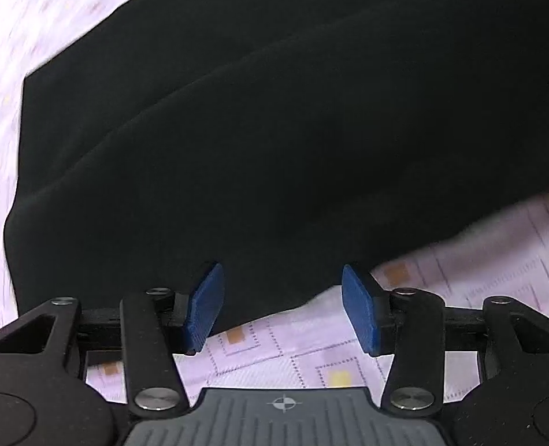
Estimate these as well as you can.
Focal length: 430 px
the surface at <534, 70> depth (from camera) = 159 mm
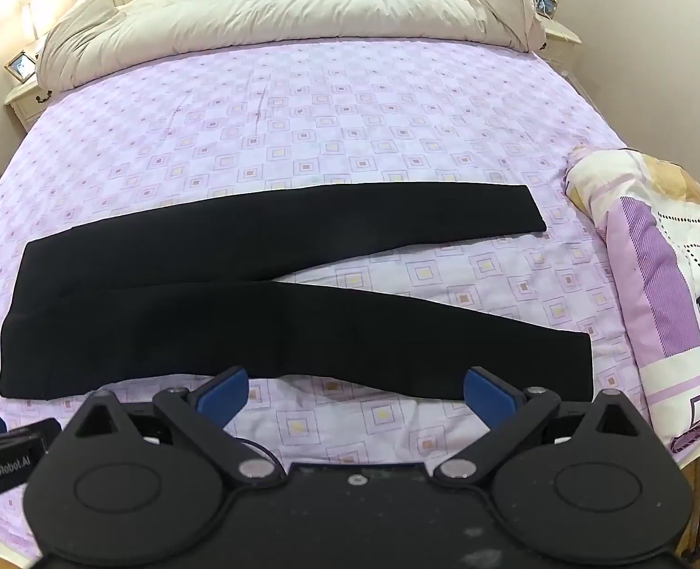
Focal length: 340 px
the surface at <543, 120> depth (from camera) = 637 mm
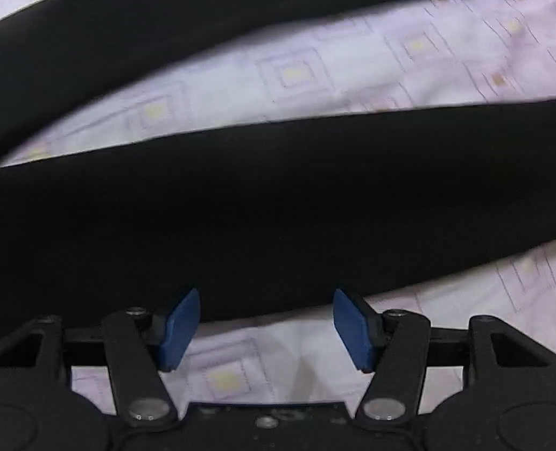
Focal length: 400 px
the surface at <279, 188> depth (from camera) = 193 mm
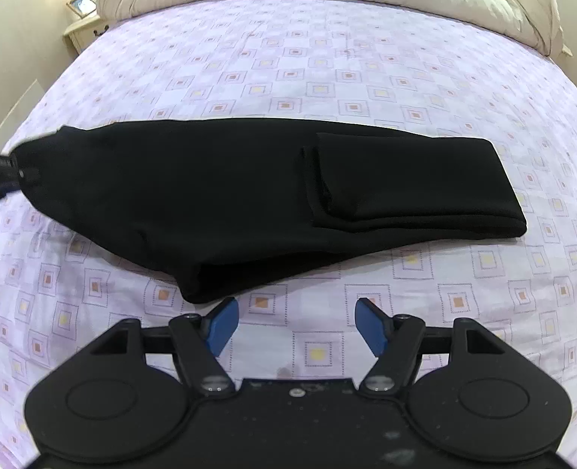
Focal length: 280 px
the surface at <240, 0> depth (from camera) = 609 mm
